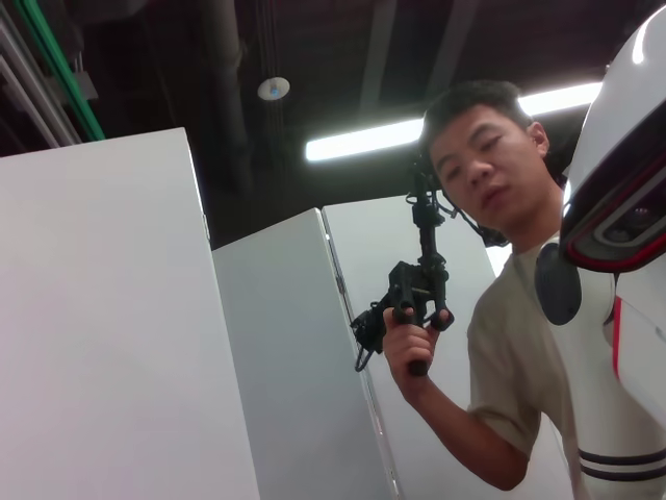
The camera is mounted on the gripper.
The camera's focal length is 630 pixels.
What's the distance from my viewpoint to the spot at pixel (108, 204)? Tell me briefly. Answer: Maybe 0.92 meters.
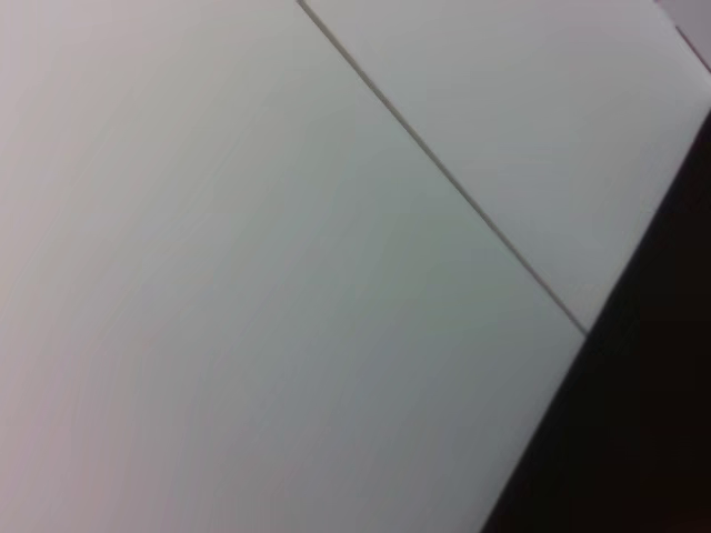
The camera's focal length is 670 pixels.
What's the distance from my viewpoint to the spot at pixel (569, 332)? Tell me briefly. Answer: Maybe 0.48 meters.
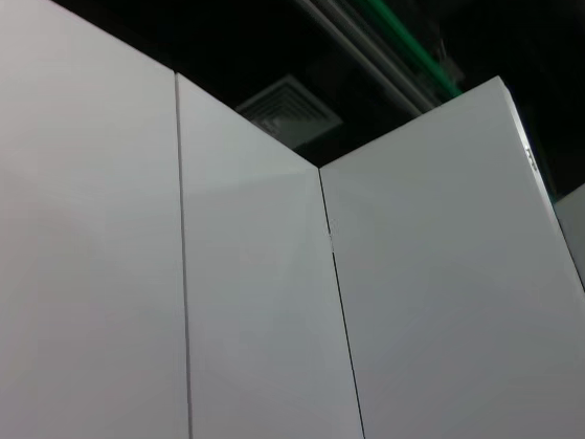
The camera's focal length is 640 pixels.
What's the distance from my viewpoint to the spot at pixel (350, 71)? Tell me briefly. Answer: Maybe 2.69 meters.
